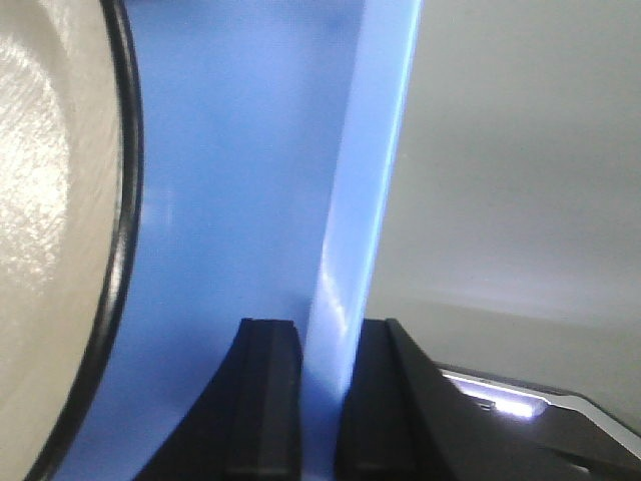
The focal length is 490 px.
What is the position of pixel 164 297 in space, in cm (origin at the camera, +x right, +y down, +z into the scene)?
(-5.5, 2.6, 17.8)

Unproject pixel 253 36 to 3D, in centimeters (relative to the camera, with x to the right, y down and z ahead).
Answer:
(-2.3, -6.5, 17.4)

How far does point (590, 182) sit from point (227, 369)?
0.98 metres

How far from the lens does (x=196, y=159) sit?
0.18 metres

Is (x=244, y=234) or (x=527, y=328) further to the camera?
(x=527, y=328)

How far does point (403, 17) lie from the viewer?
0.11 meters

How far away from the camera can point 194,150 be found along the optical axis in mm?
176

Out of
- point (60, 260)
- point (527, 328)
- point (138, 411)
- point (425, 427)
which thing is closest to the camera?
point (425, 427)

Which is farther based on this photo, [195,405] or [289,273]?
[289,273]

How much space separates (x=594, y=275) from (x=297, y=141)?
100.6 cm

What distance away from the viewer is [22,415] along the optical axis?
0.11m

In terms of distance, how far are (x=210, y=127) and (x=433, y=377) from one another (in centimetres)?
12.1

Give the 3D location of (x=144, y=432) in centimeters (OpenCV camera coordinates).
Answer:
(-5.7, 6.8, 16.5)

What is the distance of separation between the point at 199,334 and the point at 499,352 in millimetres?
975

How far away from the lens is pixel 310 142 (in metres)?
0.17

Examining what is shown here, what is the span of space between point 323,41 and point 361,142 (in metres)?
0.07

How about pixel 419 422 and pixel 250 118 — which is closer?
pixel 419 422

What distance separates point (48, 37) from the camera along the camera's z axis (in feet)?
0.42

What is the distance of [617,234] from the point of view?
101.1cm

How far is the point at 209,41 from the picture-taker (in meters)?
0.18

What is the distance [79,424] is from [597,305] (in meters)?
1.10

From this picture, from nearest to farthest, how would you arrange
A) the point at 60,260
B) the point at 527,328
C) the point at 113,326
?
the point at 113,326, the point at 60,260, the point at 527,328

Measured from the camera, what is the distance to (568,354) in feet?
3.40
